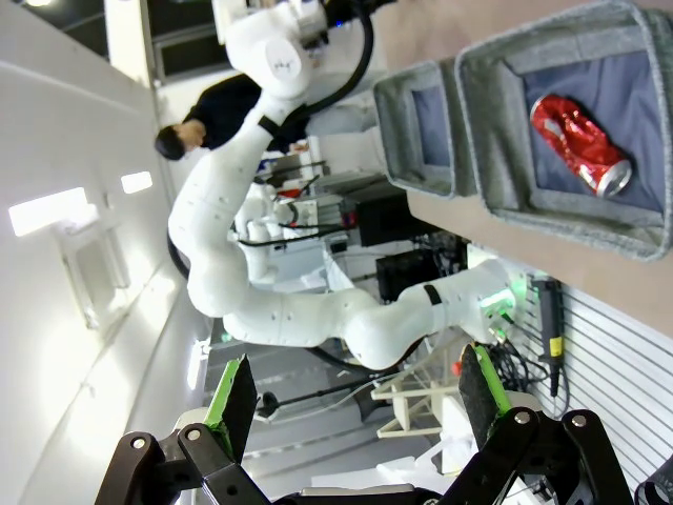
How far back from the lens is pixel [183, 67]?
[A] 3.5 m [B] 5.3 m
[B]
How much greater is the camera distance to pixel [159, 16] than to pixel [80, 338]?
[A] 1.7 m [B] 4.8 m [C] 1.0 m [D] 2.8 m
[D]
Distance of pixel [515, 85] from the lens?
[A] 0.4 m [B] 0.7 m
[A]
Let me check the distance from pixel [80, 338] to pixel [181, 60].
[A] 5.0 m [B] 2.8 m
[A]
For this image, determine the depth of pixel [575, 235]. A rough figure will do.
0.3 m
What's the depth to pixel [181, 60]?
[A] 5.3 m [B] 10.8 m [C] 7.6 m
[A]
